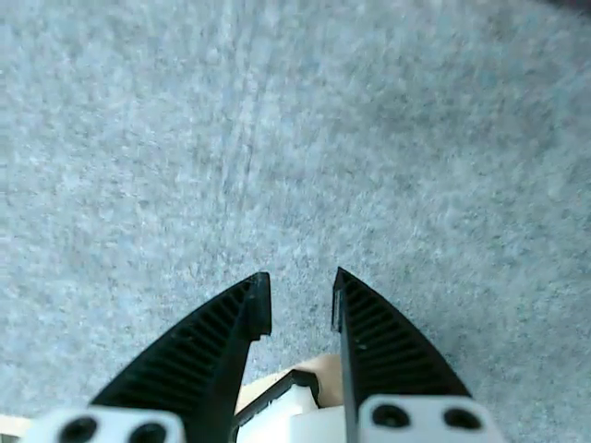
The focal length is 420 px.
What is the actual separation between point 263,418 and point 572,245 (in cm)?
18.5

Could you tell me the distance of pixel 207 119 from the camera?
176mm

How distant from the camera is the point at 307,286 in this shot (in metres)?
0.208

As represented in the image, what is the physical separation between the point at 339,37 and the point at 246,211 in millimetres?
83

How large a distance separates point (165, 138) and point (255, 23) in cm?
5.9

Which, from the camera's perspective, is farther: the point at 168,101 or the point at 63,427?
the point at 168,101

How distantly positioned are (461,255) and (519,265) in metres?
0.030

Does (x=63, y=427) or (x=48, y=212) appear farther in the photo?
(x=48, y=212)

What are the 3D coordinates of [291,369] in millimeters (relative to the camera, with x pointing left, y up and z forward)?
(-4, -86, 237)

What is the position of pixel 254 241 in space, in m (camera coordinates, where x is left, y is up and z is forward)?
(0.014, -0.012, 0.199)

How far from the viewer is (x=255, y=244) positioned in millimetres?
199

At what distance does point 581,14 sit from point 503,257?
10.7cm

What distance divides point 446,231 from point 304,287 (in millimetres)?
73

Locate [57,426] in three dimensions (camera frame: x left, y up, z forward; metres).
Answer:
(0.038, -0.035, 0.070)

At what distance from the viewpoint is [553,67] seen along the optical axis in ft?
0.549

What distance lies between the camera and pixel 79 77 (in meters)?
0.169

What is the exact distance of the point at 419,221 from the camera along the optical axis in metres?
0.195

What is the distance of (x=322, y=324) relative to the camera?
21.6 centimetres

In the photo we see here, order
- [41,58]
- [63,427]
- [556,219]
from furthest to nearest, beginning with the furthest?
1. [556,219]
2. [41,58]
3. [63,427]

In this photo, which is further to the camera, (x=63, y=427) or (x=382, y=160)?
(x=382, y=160)

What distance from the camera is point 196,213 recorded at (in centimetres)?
19.4

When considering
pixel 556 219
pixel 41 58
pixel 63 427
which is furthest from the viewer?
pixel 556 219

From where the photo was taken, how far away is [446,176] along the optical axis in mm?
186
